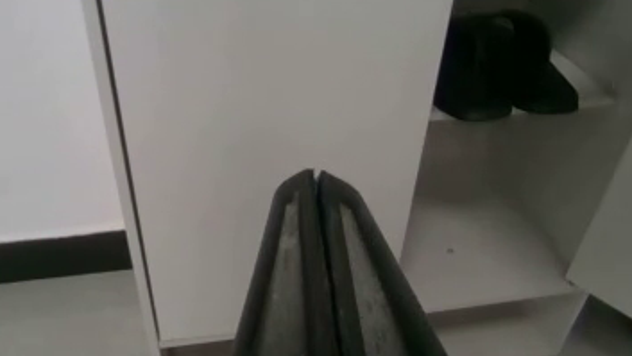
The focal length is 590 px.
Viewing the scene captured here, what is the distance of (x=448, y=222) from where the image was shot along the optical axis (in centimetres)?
77.0

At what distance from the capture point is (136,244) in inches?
18.31

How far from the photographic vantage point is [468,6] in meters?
0.753

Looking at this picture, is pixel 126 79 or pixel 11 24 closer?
pixel 126 79

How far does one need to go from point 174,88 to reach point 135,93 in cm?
2.7

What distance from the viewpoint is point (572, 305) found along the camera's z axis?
72.4 centimetres

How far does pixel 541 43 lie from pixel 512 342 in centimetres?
38.6

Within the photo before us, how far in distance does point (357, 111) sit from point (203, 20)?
137 millimetres

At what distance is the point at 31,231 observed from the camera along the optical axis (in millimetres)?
765

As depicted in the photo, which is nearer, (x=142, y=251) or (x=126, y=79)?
(x=126, y=79)

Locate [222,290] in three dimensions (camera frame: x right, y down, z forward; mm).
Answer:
(-87, 104, 527)

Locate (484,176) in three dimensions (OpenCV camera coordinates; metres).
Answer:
(0.236, -0.001, 0.852)

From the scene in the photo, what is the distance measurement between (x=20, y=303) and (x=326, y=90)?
589 mm

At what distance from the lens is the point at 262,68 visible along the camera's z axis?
410 mm

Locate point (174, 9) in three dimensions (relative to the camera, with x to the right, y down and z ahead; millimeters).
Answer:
(-91, -106, 369)

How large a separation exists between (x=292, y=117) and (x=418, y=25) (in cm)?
10.9

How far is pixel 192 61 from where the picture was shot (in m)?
0.393

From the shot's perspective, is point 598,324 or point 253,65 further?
point 598,324

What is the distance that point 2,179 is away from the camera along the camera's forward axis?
0.714 metres

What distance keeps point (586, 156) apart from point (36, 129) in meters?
0.644

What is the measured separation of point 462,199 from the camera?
808 mm

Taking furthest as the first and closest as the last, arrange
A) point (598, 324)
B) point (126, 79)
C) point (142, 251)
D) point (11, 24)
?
point (598, 324) > point (11, 24) > point (142, 251) > point (126, 79)

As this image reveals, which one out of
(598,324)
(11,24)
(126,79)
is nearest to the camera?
(126,79)
